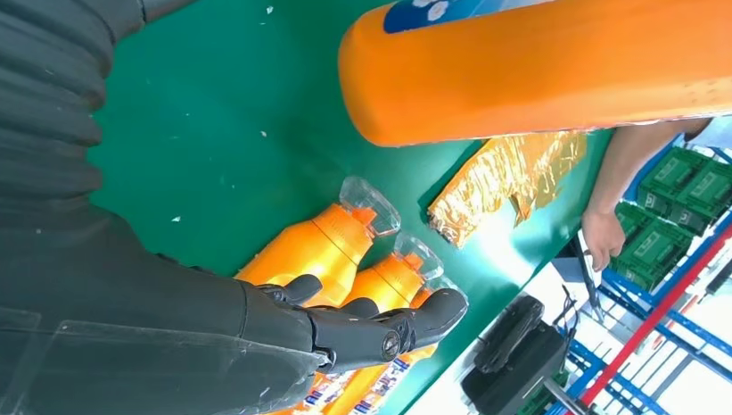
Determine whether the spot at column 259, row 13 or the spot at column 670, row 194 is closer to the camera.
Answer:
The spot at column 259, row 13 is nearer.
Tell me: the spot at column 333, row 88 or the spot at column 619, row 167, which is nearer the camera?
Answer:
Closer: the spot at column 333, row 88
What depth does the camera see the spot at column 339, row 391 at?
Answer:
Around 40.2cm.
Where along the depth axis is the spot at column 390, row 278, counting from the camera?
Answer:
40.1cm, roughly.
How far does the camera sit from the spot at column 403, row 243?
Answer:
42.9cm, roughly.
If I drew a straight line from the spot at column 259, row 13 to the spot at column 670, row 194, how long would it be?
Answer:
Roughly 311.6cm.
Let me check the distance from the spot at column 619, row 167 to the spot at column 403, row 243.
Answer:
Looks like 46.4cm.
